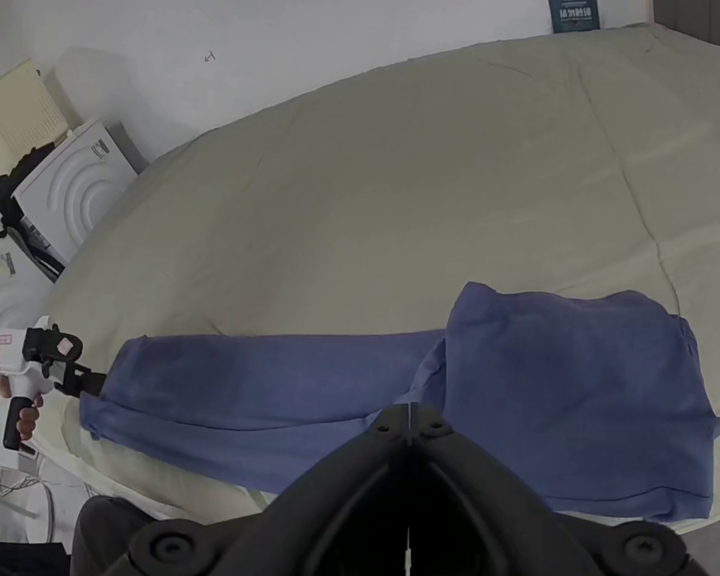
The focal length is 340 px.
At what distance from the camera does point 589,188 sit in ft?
1.024

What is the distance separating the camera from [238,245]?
0.501 metres

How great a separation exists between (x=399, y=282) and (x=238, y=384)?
189 millimetres

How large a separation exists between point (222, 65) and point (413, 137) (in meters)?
1.012

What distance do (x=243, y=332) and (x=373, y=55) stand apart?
103.3cm

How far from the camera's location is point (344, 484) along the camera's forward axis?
7.0 centimetres

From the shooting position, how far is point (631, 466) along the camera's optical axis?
14.6cm

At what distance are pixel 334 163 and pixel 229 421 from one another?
0.429 meters

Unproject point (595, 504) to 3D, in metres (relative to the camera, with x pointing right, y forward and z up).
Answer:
(0.133, 0.146, -0.134)

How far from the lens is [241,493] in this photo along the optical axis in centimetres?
26.3

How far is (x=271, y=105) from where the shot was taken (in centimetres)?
117.1

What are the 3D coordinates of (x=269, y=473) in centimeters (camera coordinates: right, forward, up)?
(-7.9, 25.8, -15.4)

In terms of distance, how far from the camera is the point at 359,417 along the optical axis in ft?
0.850

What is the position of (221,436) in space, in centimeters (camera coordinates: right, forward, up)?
(-13.0, 28.8, -13.7)

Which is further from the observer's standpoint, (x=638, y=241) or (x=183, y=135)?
(x=183, y=135)

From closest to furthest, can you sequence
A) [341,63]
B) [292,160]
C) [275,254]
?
[275,254] < [292,160] < [341,63]

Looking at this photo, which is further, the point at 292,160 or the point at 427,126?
the point at 292,160

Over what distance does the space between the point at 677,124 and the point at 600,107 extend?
127mm

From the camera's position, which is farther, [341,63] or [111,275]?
[341,63]

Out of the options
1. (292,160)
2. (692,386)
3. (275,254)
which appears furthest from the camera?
(292,160)

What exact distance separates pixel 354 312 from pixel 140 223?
75.6 cm

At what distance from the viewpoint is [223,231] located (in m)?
0.552

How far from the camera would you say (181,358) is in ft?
1.203
